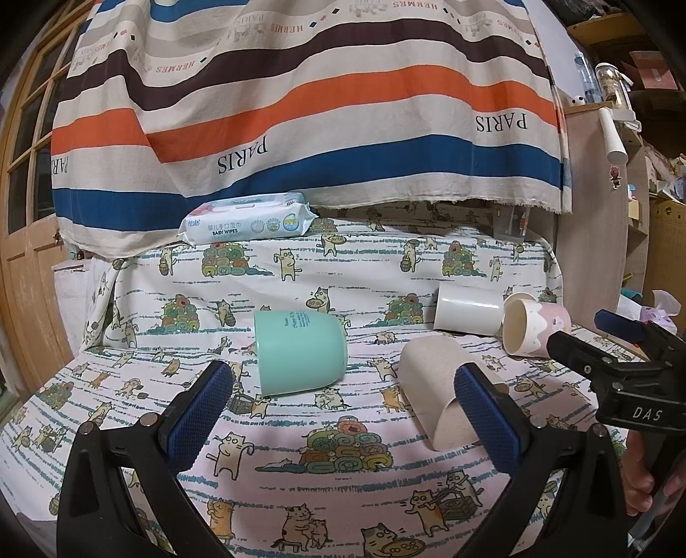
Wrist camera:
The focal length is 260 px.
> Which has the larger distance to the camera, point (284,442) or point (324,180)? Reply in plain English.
My answer is point (324,180).
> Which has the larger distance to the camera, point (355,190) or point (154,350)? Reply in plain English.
My answer is point (355,190).
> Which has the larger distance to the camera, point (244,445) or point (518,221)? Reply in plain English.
My answer is point (518,221).
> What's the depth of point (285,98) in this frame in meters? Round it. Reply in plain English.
It's about 0.38 m away.
